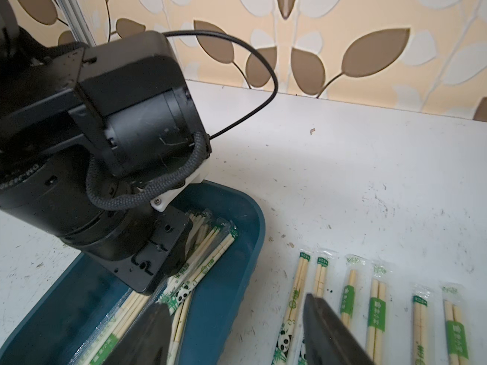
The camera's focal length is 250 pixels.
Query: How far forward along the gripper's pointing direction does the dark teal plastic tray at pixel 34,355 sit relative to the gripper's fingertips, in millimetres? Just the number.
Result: 69
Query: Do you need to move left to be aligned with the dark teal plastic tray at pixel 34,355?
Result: Yes
